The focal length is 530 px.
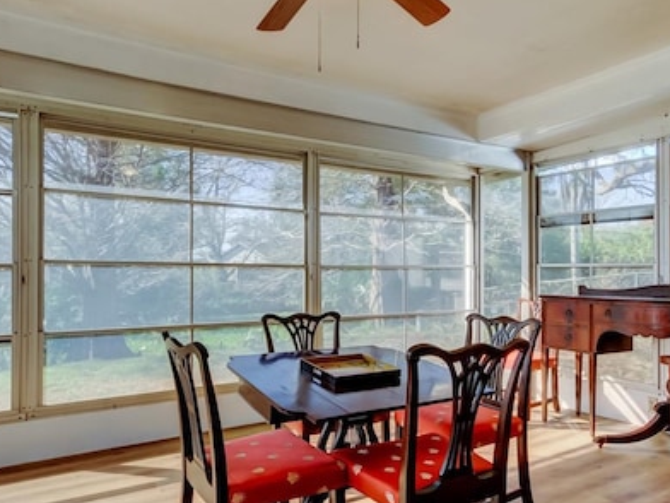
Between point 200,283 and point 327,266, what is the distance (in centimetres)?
104

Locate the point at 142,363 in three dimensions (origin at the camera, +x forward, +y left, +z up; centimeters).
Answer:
(374, 133, -78)

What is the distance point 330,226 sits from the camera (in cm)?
445

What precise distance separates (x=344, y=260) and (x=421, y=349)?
289 cm

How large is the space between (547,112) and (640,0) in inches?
57.1

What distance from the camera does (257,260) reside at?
4155 millimetres

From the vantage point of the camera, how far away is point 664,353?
383cm

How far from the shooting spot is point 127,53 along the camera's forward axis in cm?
334

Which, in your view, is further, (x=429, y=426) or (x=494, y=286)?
(x=494, y=286)

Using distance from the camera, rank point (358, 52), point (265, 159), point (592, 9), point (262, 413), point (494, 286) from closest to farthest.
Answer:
point (262, 413) → point (592, 9) → point (358, 52) → point (265, 159) → point (494, 286)

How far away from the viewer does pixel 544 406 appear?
13.1ft

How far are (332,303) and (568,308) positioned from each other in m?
1.84

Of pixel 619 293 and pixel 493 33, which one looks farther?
pixel 619 293

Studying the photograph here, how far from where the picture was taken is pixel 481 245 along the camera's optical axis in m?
5.18

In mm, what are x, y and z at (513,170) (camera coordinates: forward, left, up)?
(4943, -1698, 770)

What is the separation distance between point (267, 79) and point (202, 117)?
56 cm

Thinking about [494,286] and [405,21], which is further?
[494,286]

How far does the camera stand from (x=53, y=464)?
3.29 metres

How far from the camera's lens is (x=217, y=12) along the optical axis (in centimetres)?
295

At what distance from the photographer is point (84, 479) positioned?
3032mm

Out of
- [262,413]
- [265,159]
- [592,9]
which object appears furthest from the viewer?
[265,159]

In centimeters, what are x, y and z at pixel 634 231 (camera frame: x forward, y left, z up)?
(403, -235, 15)

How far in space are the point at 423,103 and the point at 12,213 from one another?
311 cm
